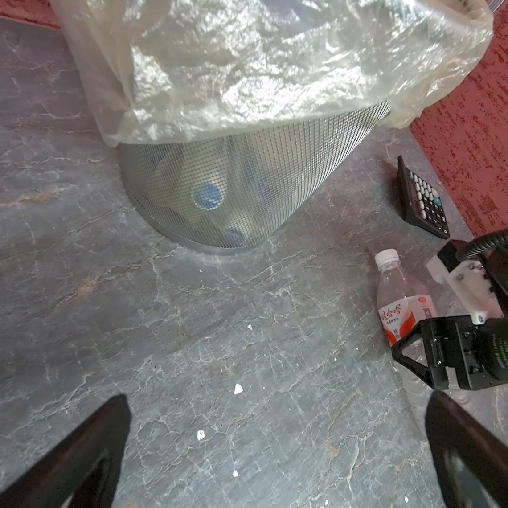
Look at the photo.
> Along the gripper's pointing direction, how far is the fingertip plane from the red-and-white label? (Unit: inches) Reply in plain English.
Along where the gripper points, the separation between its tips and the red-and-white label is 10.2 inches.
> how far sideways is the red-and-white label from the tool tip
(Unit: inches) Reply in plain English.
For the fingers to line up with the red-and-white label, the hand should shift 7.2 inches to the right.
